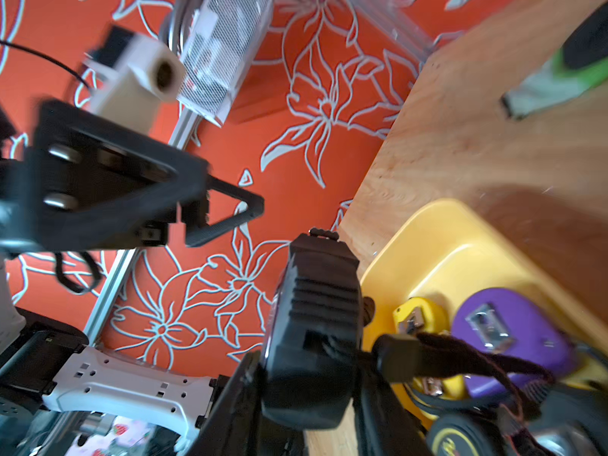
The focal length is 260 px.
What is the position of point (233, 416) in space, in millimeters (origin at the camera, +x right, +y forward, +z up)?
(-18, 67, -45)

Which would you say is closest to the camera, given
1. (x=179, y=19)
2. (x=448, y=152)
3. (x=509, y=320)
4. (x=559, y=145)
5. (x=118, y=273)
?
(x=509, y=320)

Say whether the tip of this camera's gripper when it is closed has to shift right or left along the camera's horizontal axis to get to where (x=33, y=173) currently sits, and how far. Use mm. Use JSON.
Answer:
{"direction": "left", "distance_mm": 119}

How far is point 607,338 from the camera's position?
0.122 meters

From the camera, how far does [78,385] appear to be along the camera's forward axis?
0.334m

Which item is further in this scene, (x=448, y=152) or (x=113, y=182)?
(x=448, y=152)

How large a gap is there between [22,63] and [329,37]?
63.5 cm

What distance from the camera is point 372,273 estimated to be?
309 millimetres

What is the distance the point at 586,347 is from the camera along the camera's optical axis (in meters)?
0.145

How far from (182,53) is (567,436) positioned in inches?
22.75

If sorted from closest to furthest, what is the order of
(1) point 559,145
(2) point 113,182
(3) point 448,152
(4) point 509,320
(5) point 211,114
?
(2) point 113,182, (4) point 509,320, (1) point 559,145, (3) point 448,152, (5) point 211,114

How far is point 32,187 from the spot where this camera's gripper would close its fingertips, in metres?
0.136

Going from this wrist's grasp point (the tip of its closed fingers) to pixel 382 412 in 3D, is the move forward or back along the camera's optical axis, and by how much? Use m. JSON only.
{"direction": "back", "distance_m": 0.028}

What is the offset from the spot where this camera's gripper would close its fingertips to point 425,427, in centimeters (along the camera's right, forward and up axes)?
(9.9, 11.8, -10.8)

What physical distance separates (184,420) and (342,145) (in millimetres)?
598

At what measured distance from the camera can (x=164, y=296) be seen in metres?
0.674

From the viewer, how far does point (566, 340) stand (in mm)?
149

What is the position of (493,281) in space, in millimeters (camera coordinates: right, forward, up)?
(176, 230, -46)

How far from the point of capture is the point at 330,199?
2.247 feet

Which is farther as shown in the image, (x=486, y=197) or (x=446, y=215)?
(x=486, y=197)

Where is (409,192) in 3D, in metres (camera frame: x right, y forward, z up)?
(0.179, 0.423, 0.057)

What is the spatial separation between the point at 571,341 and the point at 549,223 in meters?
0.101

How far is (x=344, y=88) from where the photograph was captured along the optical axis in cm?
63.6

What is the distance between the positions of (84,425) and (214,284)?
18.89 inches

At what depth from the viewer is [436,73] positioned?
518mm

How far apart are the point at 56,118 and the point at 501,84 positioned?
0.459 metres

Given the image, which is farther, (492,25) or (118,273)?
(118,273)
